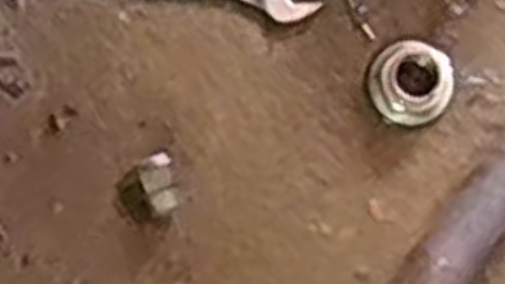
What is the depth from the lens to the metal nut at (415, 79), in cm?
58.2
